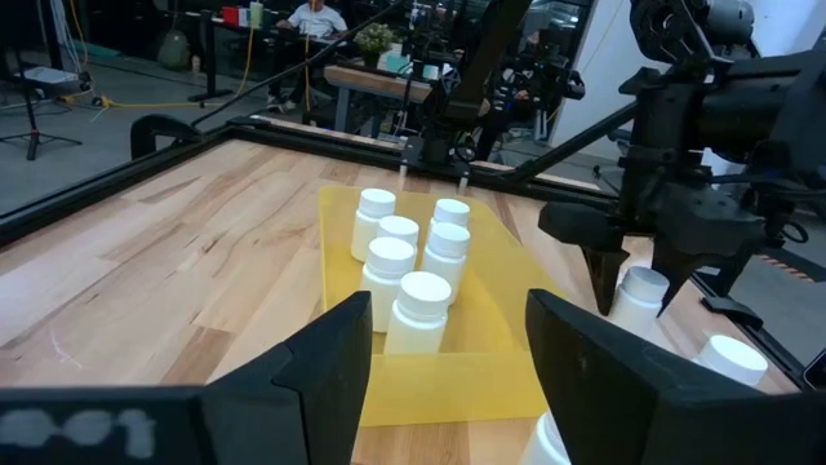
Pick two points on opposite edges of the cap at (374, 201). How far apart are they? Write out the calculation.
Physical span ≈ 3.3 cm
Opposite edges: (361, 199), (394, 206)
Span in pixels = √((394 - 361)² + (206 - 199)²) = 34 px
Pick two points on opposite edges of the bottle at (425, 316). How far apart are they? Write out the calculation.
Physical span ≈ 3.7 cm
Opposite edges: (393, 310), (446, 321)
Span in pixels = √((446 - 393)² + (321 - 310)²) = 54 px
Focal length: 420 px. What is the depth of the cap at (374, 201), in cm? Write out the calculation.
Distance = focal length · physical span / span in pixels = 420 · 3.3 / 34 = 40.8 cm
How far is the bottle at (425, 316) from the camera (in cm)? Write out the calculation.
Distance = focal length · physical span / span in pixels = 420 · 3.7 / 54 = 28.8 cm
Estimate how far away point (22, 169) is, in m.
2.09
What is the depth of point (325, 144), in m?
0.75
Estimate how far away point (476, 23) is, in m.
0.58
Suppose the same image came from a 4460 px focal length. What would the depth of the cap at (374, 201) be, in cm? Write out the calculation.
Distance = focal length · physical span / span in pixels = 4460 · 3.3 / 34 = 432.9 cm
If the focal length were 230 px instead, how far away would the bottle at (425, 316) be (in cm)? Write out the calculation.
Distance = focal length · physical span / span in pixels = 230 · 3.7 / 54 = 15.8 cm
